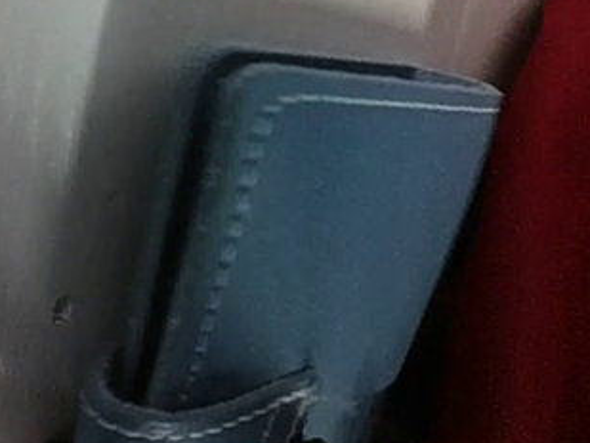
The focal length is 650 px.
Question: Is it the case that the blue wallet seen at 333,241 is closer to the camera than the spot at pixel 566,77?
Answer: yes

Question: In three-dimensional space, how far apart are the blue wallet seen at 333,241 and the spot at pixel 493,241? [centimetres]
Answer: ~5.6 cm

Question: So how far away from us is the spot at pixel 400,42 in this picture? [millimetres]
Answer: ~111 mm

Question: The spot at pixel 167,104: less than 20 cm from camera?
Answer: yes

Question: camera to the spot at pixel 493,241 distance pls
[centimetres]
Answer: ~12.9 cm

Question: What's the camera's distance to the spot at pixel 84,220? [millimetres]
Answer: ~78 mm

